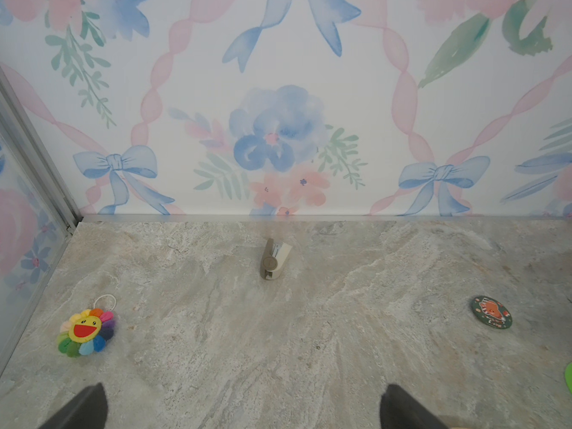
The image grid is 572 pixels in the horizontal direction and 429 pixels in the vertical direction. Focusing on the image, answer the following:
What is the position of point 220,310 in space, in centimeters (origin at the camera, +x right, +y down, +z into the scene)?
(-9.8, 13.1, 39.9)

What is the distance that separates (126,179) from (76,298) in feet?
0.67

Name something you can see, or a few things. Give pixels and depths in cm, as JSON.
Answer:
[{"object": "round badge", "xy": [490, 313], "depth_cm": 44.3}]

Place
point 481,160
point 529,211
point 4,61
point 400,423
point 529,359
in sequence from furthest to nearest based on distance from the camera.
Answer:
point 529,211
point 481,160
point 529,359
point 4,61
point 400,423

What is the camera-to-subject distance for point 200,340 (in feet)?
1.20

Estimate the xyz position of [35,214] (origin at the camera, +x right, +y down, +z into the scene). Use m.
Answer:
(-0.425, -0.002, 0.426)

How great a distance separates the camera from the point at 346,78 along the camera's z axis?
1.406ft

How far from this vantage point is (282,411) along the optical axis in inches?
12.80

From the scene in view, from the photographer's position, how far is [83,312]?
0.36 metres

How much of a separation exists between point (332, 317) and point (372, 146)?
267mm

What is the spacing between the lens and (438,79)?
0.45 meters

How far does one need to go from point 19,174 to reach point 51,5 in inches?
9.32

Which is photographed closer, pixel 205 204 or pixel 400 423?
pixel 400 423

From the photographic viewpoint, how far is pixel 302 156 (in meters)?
0.50

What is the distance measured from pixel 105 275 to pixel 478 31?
1.985 ft

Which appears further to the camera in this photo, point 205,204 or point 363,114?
point 205,204

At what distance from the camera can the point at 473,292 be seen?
0.47 meters

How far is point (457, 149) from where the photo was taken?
52.6 centimetres
